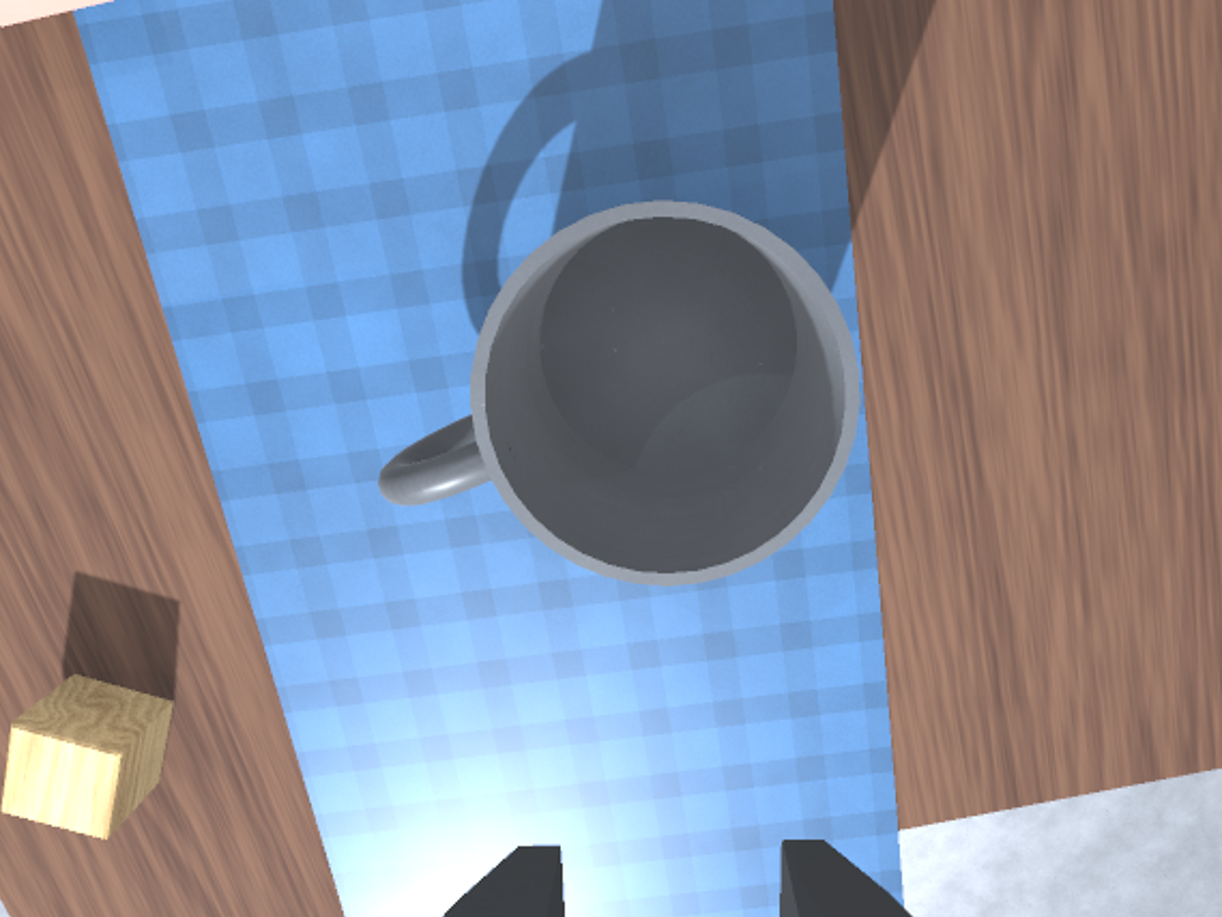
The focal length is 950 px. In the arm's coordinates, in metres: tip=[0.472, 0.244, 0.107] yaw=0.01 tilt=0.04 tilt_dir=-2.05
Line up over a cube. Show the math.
Cube: at (84, 757)
Going straight down, the gripper lands at: (675, 470)
Gap right in the image: about -0.181 m
Gap up in the image: about -0.079 m
Image right, in the arm's axes = (cos(yaw), sin(yaw)) = (cos(0.01), sin(0.01)) = (1.000, 0.010)
Image up, in the arm's axes = (-sin(yaw), cos(yaw)) = (-0.010, 1.000)
Move = gap right * image right + gap up * image up = -0.181 * (1.000, 0.010) + (-0.079) * (-0.010, 1.000) = (-0.180, -0.081) m
Goal = tip + move = (0.472, 0.244) + (-0.180, -0.081) = (0.292, 0.163) m
Length of the move = sqrt((-0.180)^2 + (-0.081)^2) = 0.197 m
Lined up before moving (within 0.02 m)? 0.197 >= 0.02, so no
